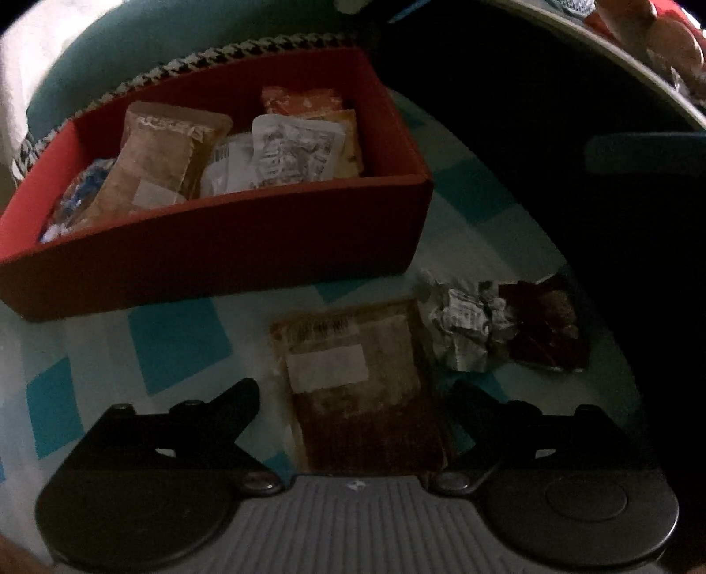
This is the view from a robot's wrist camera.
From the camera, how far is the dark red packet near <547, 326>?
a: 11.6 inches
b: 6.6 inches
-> b
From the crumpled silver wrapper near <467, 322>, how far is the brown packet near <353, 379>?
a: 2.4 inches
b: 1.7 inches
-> a
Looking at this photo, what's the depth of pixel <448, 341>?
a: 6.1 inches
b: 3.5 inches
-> a
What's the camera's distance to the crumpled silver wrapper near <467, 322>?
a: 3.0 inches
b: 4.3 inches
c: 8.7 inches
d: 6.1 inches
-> d
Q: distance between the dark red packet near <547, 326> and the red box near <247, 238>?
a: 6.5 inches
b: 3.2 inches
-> a
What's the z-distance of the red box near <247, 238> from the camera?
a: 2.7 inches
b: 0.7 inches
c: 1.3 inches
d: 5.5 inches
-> d
